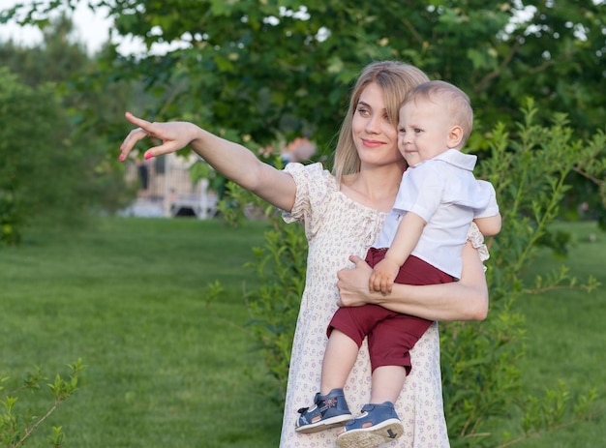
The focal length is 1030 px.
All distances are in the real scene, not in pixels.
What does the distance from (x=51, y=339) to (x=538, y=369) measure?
14.6 feet

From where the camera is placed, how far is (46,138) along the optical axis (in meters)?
20.8

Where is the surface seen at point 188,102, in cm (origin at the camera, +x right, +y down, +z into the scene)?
(-122, -130, 1093)

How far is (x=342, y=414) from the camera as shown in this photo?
2848 millimetres

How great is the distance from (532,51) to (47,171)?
12.0 metres

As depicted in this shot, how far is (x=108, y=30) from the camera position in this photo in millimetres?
12359

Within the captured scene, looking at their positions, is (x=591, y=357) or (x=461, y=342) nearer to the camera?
(x=461, y=342)

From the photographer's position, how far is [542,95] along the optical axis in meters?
11.9

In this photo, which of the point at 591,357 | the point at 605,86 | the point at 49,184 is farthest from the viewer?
the point at 49,184

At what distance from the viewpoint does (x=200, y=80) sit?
10344 mm

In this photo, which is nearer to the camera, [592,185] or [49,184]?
[592,185]

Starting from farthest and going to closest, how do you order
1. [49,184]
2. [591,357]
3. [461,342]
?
[49,184] → [591,357] → [461,342]

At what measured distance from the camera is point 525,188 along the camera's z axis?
5398 millimetres

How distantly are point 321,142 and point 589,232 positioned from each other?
741 inches

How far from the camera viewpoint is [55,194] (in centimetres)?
2066

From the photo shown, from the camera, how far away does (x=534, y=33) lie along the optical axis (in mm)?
11953

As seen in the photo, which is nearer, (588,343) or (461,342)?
(461,342)

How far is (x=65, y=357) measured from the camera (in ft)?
28.7

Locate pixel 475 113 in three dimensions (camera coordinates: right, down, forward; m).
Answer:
(1.65, -1.06, 9.84)

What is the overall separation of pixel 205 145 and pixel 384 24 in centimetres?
850

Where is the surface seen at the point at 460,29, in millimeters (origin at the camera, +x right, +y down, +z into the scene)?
(1500, -1855, 9812)

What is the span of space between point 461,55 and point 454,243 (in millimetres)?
7875

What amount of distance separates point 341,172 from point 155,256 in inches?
638
